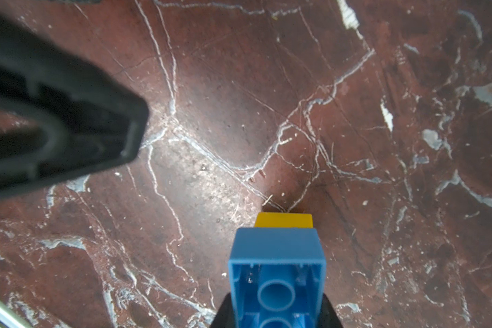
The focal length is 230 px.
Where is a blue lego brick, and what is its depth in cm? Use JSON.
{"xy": [276, 264], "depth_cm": 8.1}
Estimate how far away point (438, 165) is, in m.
0.129
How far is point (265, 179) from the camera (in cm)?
13.6
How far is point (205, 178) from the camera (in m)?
0.138
